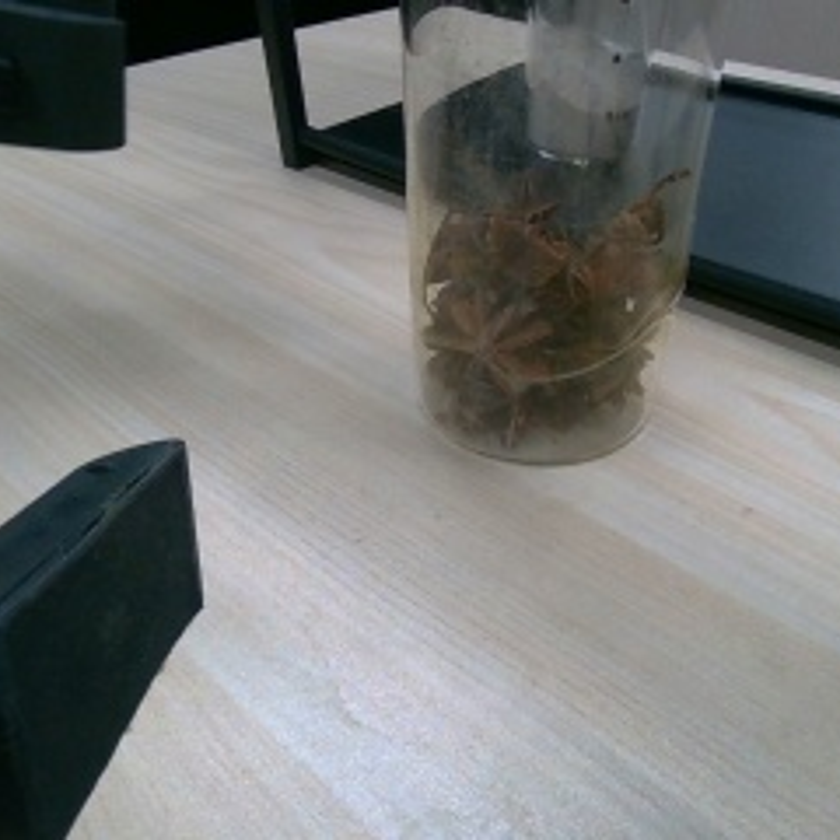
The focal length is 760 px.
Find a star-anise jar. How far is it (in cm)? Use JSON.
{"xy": [558, 96], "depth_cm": 14.4}
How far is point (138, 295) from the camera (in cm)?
25.2
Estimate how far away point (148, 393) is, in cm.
21.1
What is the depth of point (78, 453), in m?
0.193
